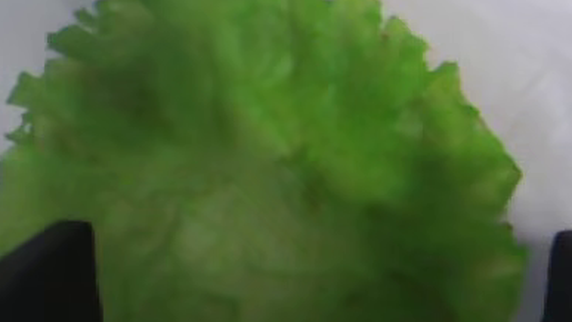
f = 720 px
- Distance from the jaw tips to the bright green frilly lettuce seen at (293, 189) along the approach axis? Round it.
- About 1 inch.
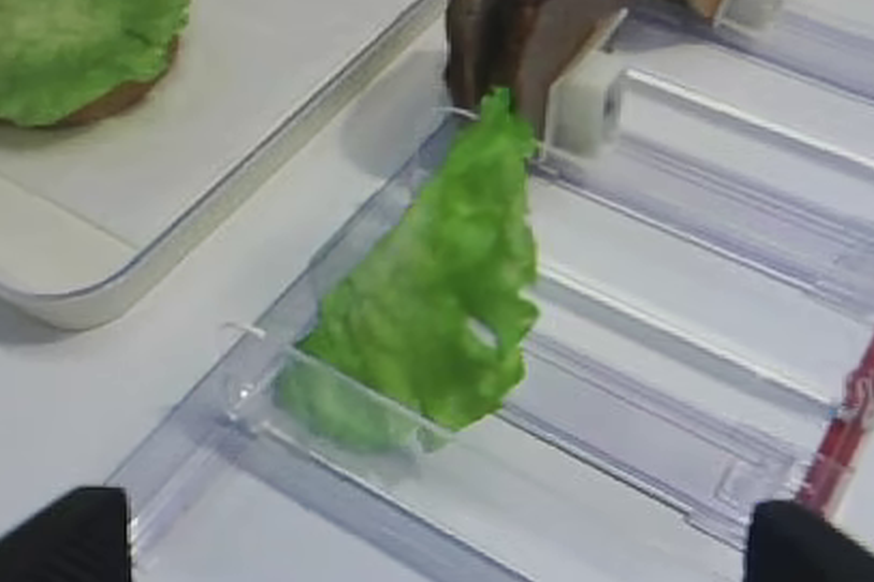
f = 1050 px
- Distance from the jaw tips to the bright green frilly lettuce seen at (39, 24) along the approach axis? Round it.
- About 13 inches.
